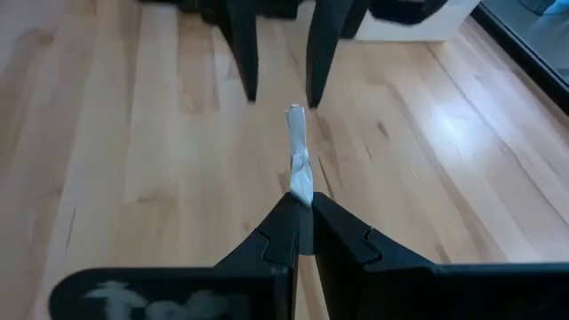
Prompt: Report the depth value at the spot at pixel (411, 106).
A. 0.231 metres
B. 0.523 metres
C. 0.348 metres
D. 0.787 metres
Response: C

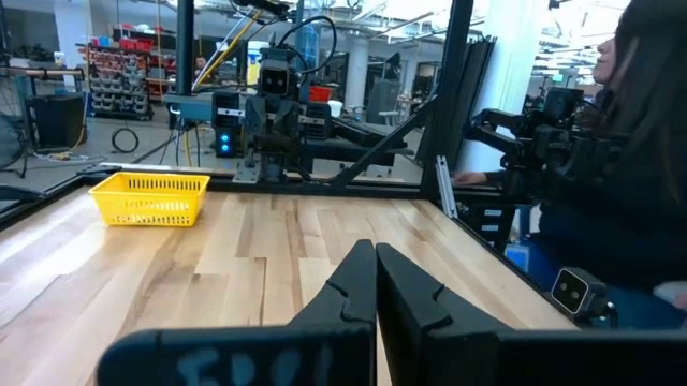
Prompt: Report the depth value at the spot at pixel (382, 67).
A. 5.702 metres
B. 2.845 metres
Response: B

